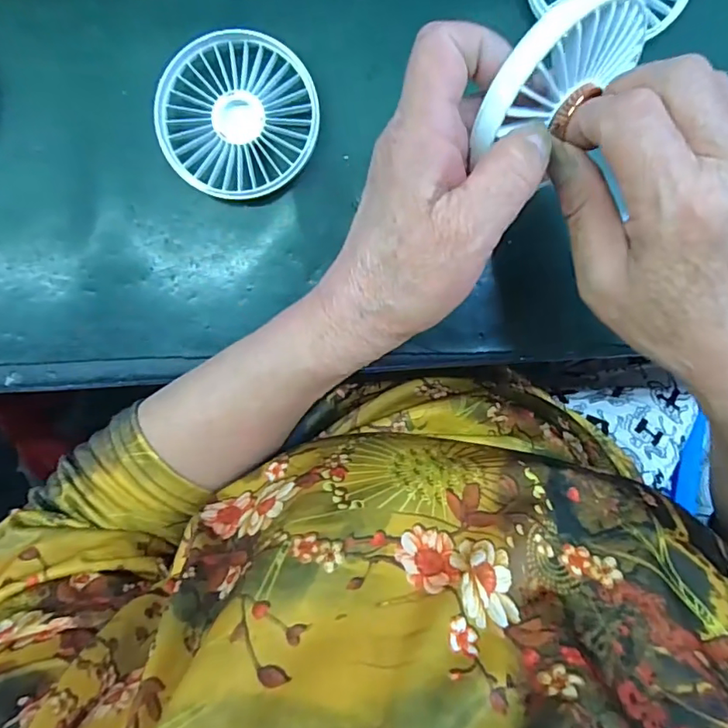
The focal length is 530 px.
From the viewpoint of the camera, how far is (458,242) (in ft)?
0.59

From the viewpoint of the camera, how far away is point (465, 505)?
8.54 inches

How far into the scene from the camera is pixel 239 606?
0.17 m

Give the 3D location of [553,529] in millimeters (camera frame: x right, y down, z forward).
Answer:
(77, 67, 219)

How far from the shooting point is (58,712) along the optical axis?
155 mm

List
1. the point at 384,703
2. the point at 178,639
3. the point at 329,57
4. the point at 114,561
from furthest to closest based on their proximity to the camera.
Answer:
the point at 329,57, the point at 114,561, the point at 178,639, the point at 384,703

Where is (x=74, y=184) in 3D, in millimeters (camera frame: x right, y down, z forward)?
(-170, -106, 310)

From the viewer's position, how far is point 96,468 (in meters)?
0.25

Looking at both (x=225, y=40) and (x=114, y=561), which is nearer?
(x=114, y=561)

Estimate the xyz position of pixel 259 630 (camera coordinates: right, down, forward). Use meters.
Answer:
(-0.032, 0.081, 0.166)

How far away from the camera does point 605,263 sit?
0.20m

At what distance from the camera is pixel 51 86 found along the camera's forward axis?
1.006 feet

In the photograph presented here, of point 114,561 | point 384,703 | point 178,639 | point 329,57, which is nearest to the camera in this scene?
point 384,703

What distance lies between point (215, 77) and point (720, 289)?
0.27m

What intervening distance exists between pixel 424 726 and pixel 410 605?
0.127 ft

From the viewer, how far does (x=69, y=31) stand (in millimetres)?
302

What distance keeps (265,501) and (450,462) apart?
0.08 m

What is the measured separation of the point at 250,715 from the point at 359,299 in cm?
13.4

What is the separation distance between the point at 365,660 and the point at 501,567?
0.06m

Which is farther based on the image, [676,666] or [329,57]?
[329,57]

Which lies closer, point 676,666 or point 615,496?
point 676,666

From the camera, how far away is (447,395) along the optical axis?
13.44 inches

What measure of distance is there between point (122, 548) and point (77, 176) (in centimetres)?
21.3
